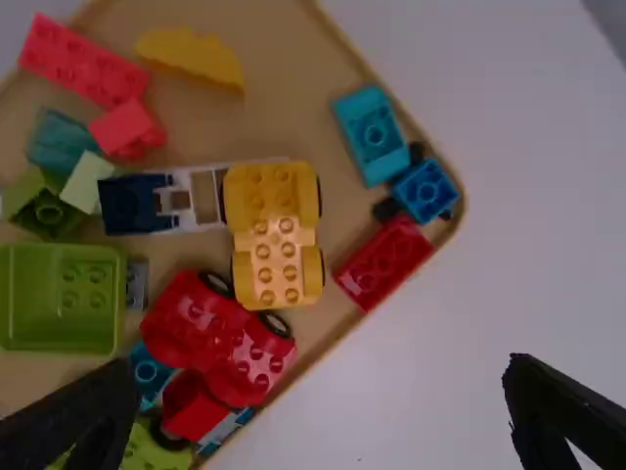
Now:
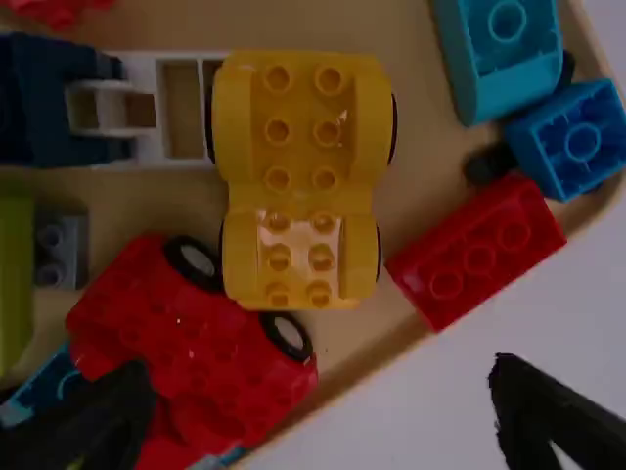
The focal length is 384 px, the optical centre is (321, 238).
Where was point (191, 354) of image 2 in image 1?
[216, 341]
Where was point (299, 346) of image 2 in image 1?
[283, 330]
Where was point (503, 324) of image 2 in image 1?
[416, 309]
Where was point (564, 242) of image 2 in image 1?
[434, 249]
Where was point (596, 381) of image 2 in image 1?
[486, 342]
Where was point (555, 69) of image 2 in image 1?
[405, 155]
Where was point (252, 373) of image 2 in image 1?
[256, 349]
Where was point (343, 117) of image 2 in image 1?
[292, 194]
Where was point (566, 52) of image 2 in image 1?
[416, 144]
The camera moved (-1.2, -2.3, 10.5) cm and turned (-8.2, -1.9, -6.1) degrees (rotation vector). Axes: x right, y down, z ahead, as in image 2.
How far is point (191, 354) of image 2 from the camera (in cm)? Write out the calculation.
Same point in image 1: (216, 341)
Lens distortion: small
Without the rotation = (216, 341) rotated by (8.2, 1.9, 6.1) degrees = (225, 273)
Shift in y = 273 - 354 = -81 px
Pixels from centre = 273 - 238 = 35 px
Depth = (focal length * move down - pixels from centre * move ahead) / shift = (384 * (-2.3) - 35 * 10.5) / (-81) = (-883.2 - 367.5) / (-81) = -1250.7 / (-81) = 15.4 cm
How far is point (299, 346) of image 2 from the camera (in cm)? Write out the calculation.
Same point in image 1: (283, 330)
Lens distortion: small
Without the rotation = (283, 330) rotated by (8.2, 1.9, 6.1) degrees = (290, 270)
Shift in y = 270 - 346 = -76 px
Pixels from centre = 270 - 238 = 32 px
Depth = (focal length * move down - pixels from centre * move ahead) / shift = (384 * (-2.3) - 32 * 10.5) / (-76) = (-883.2 - 336) / (-76) = -1219.2 / (-76) = 16.0 cm
